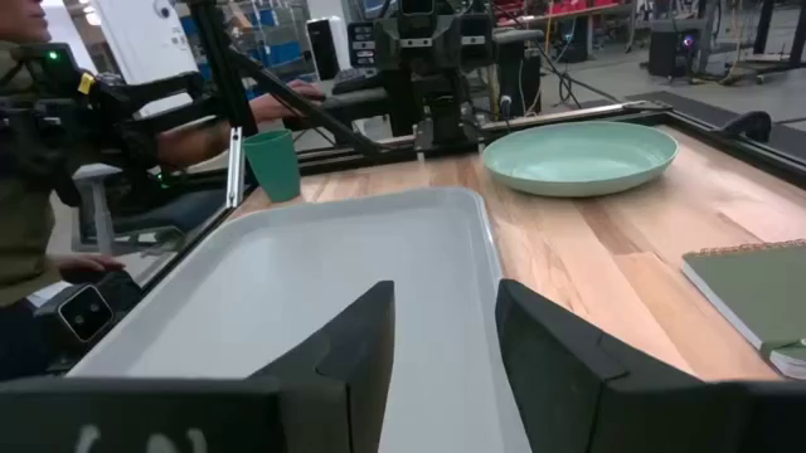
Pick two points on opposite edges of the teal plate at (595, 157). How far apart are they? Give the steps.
Physical size ≈ 24.4 cm
Edges: (486, 168), (676, 150)
Size in pixels = √((676 - 486)² + (168 - 150)²) = 191 px
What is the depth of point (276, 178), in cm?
65.7
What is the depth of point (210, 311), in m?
0.417
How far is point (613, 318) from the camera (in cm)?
31.5
